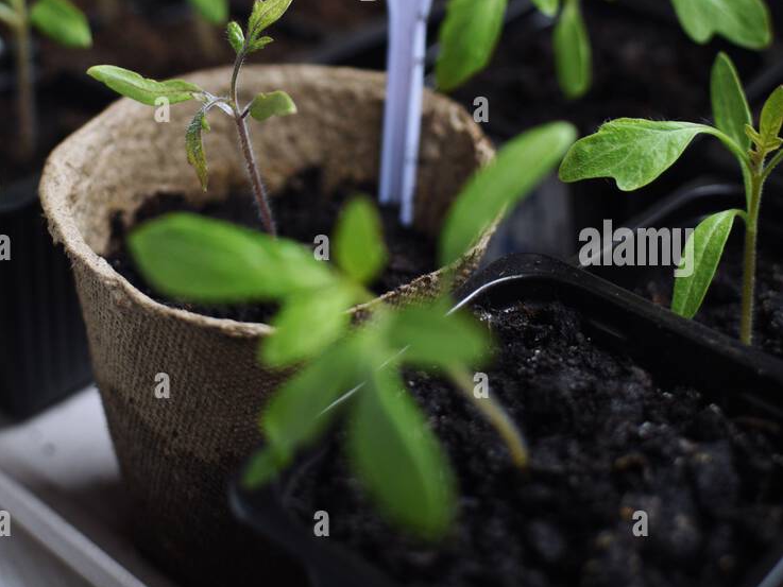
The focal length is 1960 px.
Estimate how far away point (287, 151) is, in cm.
51.8
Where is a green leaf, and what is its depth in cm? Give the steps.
Pixel: (222, 261)
Edge pixels: (131, 246), (330, 278)
Size in pixels = √((330 - 131)² + (278 - 246)²) = 202 px
Physical size ≈ 3.5 cm
Depth = focal length · physical size / size in pixels = 1960 · 3.5 / 202 = 34.0 cm
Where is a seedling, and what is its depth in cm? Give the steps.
Pixel: (352, 340)
Edge pixels: (135, 229), (521, 437)
Size in pixels = √((521 - 135)² + (437 - 229)²) = 438 px
Physical size ≈ 7.6 cm
Depth = focal length · physical size / size in pixels = 1960 · 7.6 / 438 = 34.0 cm
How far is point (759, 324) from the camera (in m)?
0.444
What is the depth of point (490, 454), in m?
0.390
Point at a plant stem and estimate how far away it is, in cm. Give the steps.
Pixel: (251, 153)
Edge pixels: (237, 53), (270, 237)
Size in pixels = √((270 - 237)² + (237 - 53)²) = 187 px
Physical size ≈ 4.1 cm
Depth = focal length · physical size / size in pixels = 1960 · 4.1 / 187 = 43.0 cm
